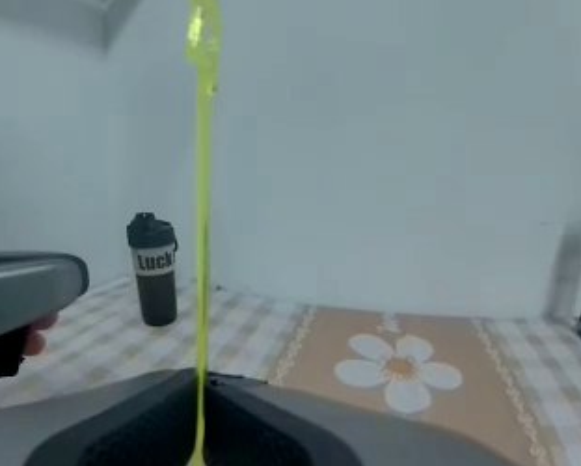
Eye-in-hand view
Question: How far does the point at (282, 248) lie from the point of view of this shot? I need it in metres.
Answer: 0.61 m

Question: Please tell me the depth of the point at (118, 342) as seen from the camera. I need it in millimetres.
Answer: 401 mm

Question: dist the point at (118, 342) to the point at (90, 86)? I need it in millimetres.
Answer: 684 mm

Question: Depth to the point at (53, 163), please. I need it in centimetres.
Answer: 50 cm

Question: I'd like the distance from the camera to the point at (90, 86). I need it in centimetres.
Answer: 59 cm

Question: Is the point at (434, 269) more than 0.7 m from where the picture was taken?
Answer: nope

